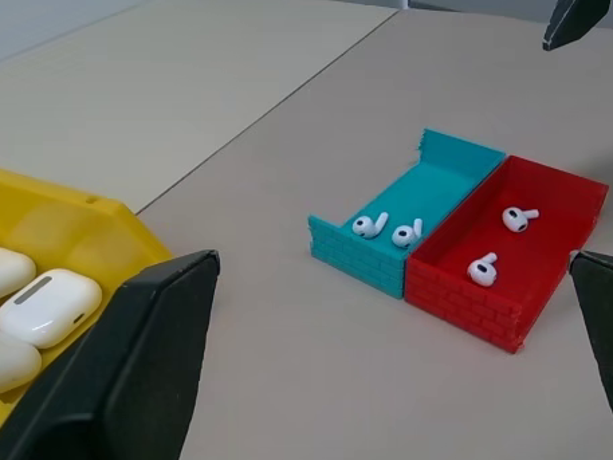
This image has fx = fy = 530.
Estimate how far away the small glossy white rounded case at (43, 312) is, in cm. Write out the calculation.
Actual size ~ 4.7 cm
Opposite edges: (16, 336), (83, 277)
Apparent size = sqrt((83 - 16)**2 + (336 - 277)**2) = 89 px
Distance = focal length * actual size / apparent size = 530 * 4.7 / 89 = 28.0 cm
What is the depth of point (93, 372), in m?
0.062
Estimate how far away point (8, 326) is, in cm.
27.3
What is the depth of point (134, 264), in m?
0.292
